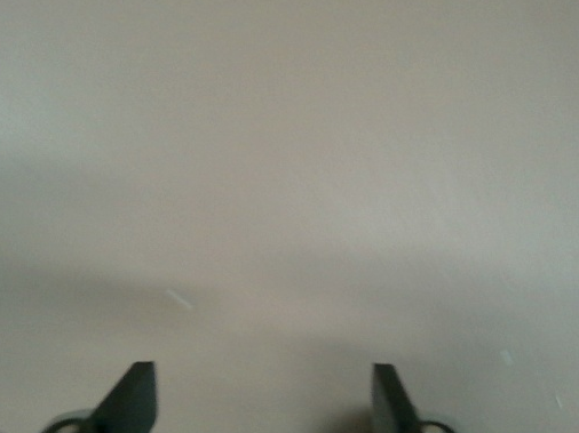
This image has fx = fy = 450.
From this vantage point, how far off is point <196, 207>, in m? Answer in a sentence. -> Relative to the camera, point <196, 207> sits at a depth of 0.270m.
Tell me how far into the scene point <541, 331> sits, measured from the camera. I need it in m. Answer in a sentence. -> From where the picture was taken, point <541, 331> is about 0.312m away.
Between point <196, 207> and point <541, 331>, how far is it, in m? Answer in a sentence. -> distance from point <541, 331> to point <196, 207> is roughly 0.257m
